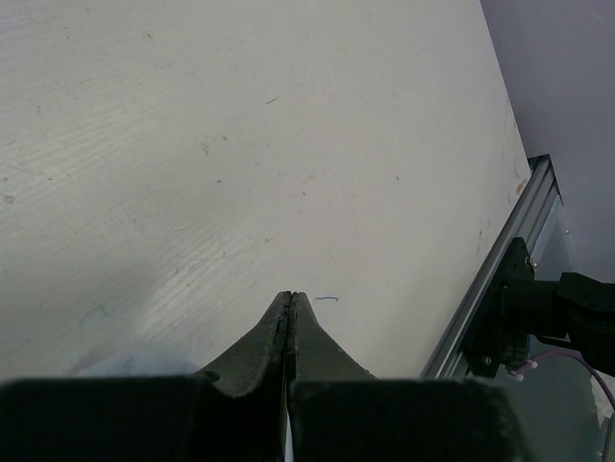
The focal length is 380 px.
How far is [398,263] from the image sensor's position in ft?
1.101

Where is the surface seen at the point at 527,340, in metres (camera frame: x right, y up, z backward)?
(0.273, -0.135, -0.474)

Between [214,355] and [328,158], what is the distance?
0.161 metres

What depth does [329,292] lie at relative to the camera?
27.8cm

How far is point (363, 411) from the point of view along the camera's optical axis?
3.1cm

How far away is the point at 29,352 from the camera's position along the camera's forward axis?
0.524 feet

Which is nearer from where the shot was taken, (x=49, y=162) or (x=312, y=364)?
(x=312, y=364)

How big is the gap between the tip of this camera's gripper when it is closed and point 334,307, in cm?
13.8

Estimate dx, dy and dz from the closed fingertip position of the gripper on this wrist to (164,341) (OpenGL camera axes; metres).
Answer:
(-0.071, -0.032, -0.049)

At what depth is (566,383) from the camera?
0.604m

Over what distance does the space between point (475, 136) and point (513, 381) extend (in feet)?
1.025

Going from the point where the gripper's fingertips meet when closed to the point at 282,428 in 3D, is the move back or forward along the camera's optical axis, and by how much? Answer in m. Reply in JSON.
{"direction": "back", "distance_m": 0.099}

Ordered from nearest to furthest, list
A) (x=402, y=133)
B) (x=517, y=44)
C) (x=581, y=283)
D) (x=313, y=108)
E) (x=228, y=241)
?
(x=228, y=241), (x=313, y=108), (x=402, y=133), (x=581, y=283), (x=517, y=44)

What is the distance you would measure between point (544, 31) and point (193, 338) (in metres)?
0.593

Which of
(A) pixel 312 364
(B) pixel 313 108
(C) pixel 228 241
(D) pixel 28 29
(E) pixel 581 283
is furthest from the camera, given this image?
(E) pixel 581 283

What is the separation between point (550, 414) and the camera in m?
0.551

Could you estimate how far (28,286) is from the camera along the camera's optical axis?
0.161 m

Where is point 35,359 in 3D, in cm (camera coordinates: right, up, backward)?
(-12.1, -5.4, -16.1)

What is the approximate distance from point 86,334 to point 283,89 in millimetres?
192

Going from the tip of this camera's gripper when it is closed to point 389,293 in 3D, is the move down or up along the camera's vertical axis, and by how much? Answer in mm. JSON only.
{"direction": "down", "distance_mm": 27}

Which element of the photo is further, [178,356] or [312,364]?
[178,356]

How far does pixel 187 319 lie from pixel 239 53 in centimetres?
16.7

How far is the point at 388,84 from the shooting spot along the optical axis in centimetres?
34.2

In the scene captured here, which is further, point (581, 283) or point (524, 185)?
point (524, 185)

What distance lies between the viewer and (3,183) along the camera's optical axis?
15.7 cm

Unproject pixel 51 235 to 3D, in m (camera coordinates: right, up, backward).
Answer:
(-0.118, -0.001, -0.167)

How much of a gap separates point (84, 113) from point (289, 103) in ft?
0.430
